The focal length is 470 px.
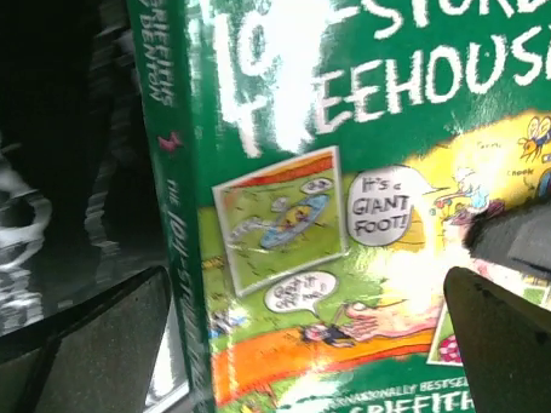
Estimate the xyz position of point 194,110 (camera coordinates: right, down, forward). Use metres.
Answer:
(-0.019, -0.022, 0.111)

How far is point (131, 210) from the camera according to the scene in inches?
8.85

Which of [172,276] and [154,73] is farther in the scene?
[172,276]

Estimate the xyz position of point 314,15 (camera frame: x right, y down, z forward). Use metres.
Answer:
(0.009, -0.045, 0.110)

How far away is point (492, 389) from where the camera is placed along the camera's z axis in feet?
0.35

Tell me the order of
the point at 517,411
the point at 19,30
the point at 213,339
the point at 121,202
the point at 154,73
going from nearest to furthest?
the point at 517,411, the point at 154,73, the point at 213,339, the point at 19,30, the point at 121,202

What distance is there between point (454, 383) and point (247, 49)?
0.471 ft

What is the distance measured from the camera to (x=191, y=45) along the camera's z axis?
0.345 feet

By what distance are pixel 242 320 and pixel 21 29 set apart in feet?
0.41

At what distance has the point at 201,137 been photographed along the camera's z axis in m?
0.12

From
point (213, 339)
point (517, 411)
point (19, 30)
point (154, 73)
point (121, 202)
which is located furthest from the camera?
point (121, 202)

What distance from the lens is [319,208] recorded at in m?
0.13

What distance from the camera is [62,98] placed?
18.6cm

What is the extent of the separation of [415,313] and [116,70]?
151 millimetres

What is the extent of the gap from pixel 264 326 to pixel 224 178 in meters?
0.05

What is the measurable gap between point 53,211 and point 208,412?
101 mm

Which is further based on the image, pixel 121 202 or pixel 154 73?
pixel 121 202

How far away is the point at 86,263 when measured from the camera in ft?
0.71

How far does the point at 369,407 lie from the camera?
173 mm

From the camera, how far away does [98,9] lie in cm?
18.6

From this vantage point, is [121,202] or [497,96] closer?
[497,96]

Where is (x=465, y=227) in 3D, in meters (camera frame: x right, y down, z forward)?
(0.062, 0.007, 0.150)

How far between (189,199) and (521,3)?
104mm
